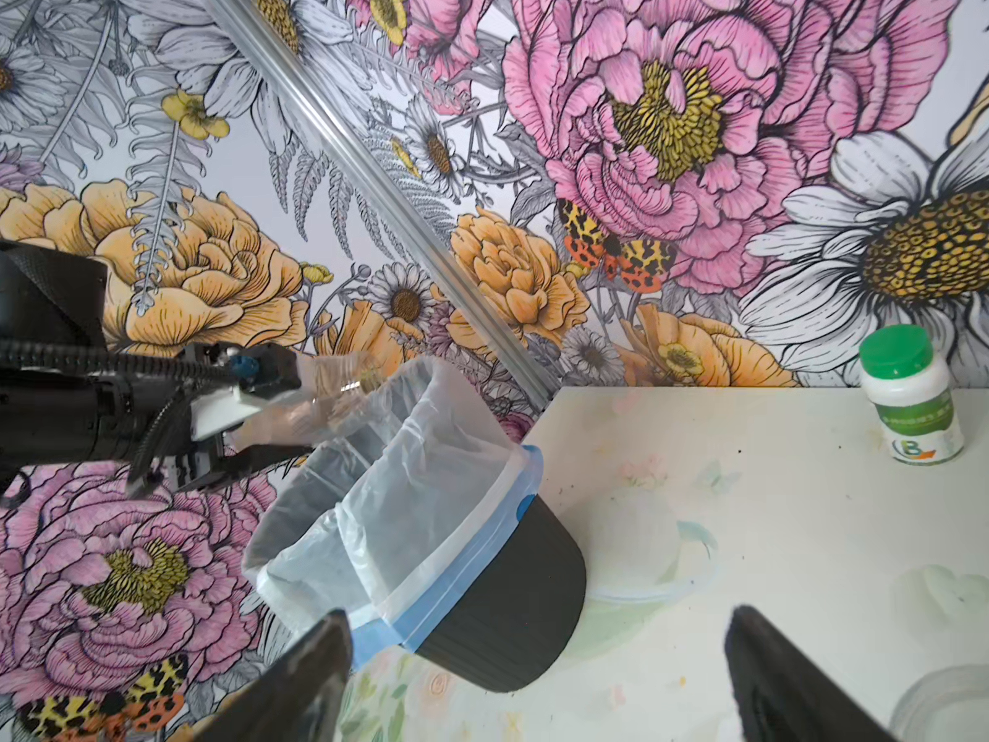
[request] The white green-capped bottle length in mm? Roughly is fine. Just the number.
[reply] 108
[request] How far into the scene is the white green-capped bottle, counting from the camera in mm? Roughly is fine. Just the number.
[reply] 289
